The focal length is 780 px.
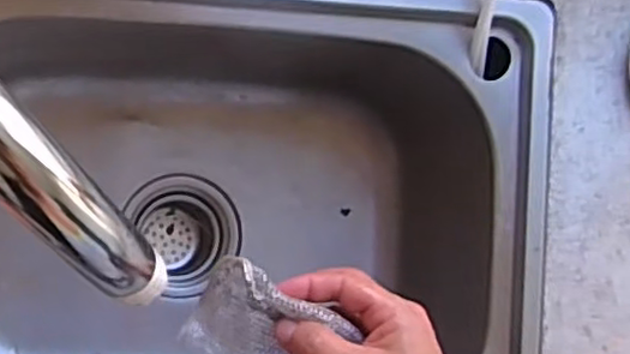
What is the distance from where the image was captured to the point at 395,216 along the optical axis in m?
0.742

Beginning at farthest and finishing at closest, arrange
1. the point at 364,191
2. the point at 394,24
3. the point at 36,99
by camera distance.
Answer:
the point at 364,191 → the point at 36,99 → the point at 394,24

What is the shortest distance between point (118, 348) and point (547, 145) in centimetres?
39.6

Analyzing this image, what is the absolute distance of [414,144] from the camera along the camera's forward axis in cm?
72.0

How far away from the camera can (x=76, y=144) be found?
27.16 inches

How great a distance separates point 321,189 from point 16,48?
30.3 centimetres

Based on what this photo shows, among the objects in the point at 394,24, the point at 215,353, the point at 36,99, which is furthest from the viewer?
the point at 36,99

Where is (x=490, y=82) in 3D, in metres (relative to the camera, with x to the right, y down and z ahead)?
(0.127, -0.069, 0.612)

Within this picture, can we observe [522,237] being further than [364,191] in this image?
No

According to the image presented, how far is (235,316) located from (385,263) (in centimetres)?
32.4

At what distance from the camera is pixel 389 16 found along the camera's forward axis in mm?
583

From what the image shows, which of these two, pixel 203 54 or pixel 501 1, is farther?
pixel 203 54

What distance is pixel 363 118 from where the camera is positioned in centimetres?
72.9

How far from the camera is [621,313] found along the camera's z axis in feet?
2.023

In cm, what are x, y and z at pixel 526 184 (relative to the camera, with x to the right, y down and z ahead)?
(15.3, 0.6, 60.7)

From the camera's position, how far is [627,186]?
2.055 feet

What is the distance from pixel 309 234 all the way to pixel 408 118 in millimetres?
143

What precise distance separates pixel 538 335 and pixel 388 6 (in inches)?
10.32

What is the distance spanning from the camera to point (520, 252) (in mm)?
603

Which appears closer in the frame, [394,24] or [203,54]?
[394,24]

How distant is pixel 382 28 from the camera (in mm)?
584

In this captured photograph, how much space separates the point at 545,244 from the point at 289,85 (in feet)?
0.862

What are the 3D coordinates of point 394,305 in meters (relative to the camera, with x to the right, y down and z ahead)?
(0.041, 0.068, 0.418)
